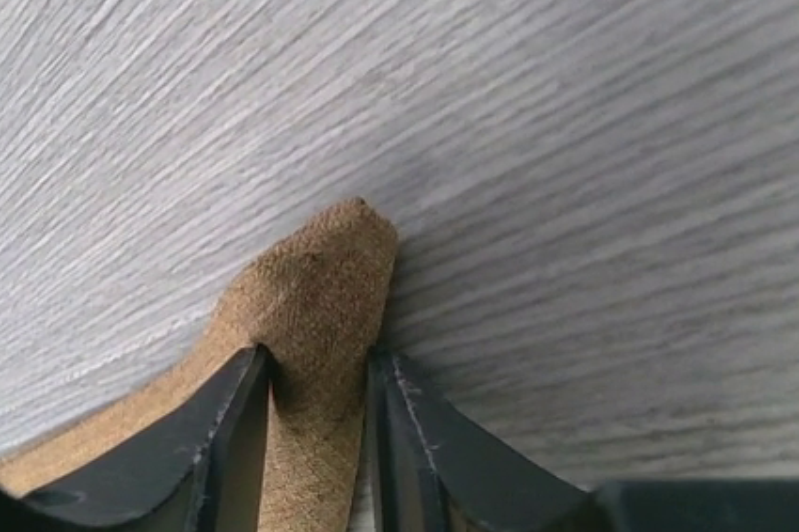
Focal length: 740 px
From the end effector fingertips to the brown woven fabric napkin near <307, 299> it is 0.02 metres.
